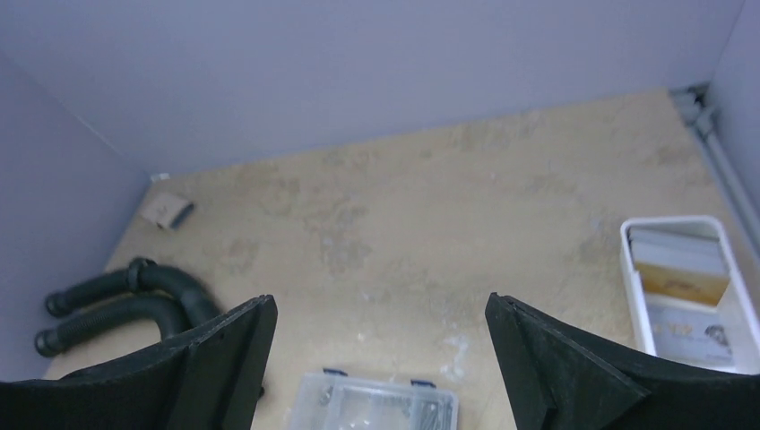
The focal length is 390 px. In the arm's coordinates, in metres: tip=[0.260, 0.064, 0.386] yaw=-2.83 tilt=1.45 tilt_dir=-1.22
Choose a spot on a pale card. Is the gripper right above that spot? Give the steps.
Pale card: pixel (695, 334)
Going straight down, the gripper lands: below the picture
Error right in the picture ≈ 0.235 m
Error up in the picture ≈ 0.105 m
Picture right, in the arm's axes = (cos(yaw), sin(yaw)) = (cos(-2.83), sin(-2.83)) = (-0.952, -0.307)
Picture up, in the arm's axes = (-sin(yaw), cos(yaw)) = (0.307, -0.952)
Move = error right × picture right + error up × picture up = 0.235 × (-0.952, -0.307) + 0.105 × (0.307, -0.952) = (-0.191, -0.172) m
Goal = tip + move = (0.260, 0.064) + (-0.191, -0.172) = (0.069, -0.108) m
Length of the move = √((-0.191)² + (-0.172)²) = 0.257 m
Lined up (within 0.02 m)? 0.257 ≥ 0.02, so no
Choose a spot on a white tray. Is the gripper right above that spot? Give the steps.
White tray: pixel (670, 223)
Going straight down, the gripper lands: below the picture
Error right in the picture ≈ 0.245 m
Error up in the picture ≈ 0.210 m
Picture right, in the arm's axes = (cos(yaw), sin(yaw)) = (cos(-2.83), sin(-2.83)) = (-0.952, -0.307)
Picture up, in the arm's axes = (-sin(yaw), cos(yaw)) = (0.307, -0.952)
Move = error right × picture right + error up × picture up = 0.245 × (-0.952, -0.307) + 0.210 × (0.307, -0.952) = (-0.169, -0.275) m
Goal = tip + move = (0.260, 0.064) + (-0.169, -0.275) = (0.091, -0.211) m
Length of the move = √((-0.169)² + (-0.275)²) = 0.323 m
Lined up (within 0.02 m)? 0.323 ≥ 0.02, so no
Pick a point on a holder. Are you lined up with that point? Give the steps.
Holder: pixel (682, 280)
Going straight down, the gripper lands: below the picture
Error right in the picture ≈ 0.236 m
Error up in the picture ≈ 0.152 m
Picture right, in the arm's axes = (cos(yaw), sin(yaw)) = (cos(-2.83), sin(-2.83)) = (-0.952, -0.307)
Picture up, in the arm's axes = (-sin(yaw), cos(yaw)) = (0.307, -0.952)
Move = error right × picture right + error up × picture up = 0.236 × (-0.952, -0.307) + 0.152 × (0.307, -0.952) = (-0.178, -0.217) m
Goal = tip + move = (0.260, 0.064) + (-0.178, -0.217) = (0.082, -0.153) m
Length of the move = √((-0.178)² + (-0.217)²) = 0.281 m
Lined up (within 0.02 m)? 0.281 ≥ 0.02, so no
